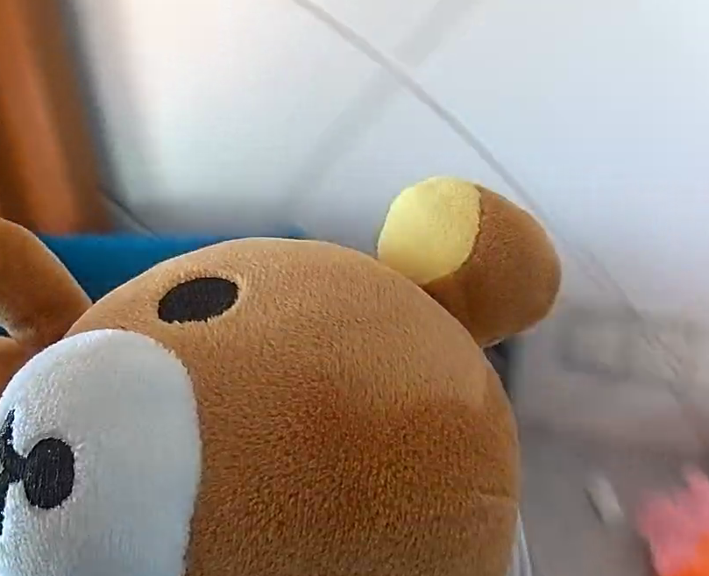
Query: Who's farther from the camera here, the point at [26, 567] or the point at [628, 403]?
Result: the point at [628, 403]
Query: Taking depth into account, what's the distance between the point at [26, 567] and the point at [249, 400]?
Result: about 42 mm
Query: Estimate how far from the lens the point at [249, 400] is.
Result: about 75 mm
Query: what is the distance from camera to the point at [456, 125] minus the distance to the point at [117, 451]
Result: about 506 mm
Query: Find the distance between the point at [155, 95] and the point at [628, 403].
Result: about 726 mm
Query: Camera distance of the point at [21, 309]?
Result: about 119 mm
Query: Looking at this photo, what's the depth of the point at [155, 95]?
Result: about 658 mm
